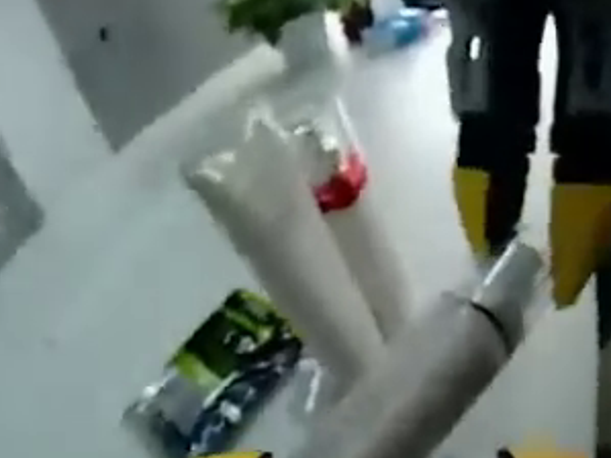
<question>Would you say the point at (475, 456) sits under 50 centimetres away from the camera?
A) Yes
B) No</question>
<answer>A</answer>
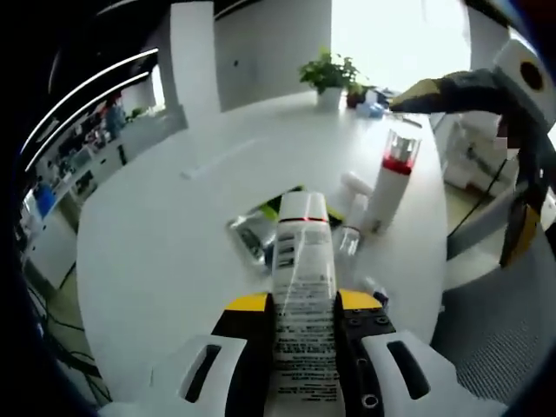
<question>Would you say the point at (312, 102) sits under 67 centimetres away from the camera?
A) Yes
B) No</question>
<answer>B</answer>
